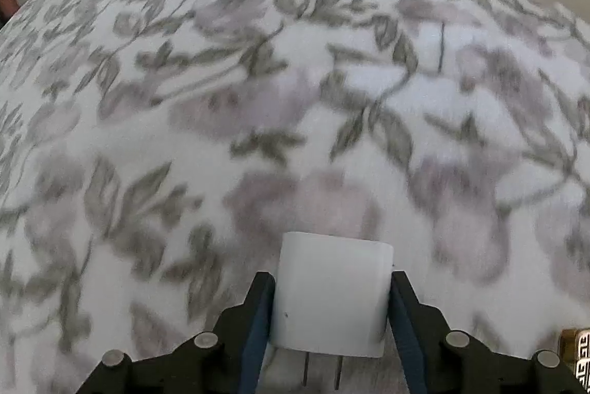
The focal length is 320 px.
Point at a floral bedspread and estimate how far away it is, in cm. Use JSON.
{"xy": [192, 96], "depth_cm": 15.0}
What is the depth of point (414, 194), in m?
0.148
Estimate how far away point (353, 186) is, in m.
0.149
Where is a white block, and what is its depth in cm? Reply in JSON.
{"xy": [333, 281], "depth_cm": 10.8}
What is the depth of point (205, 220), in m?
0.141
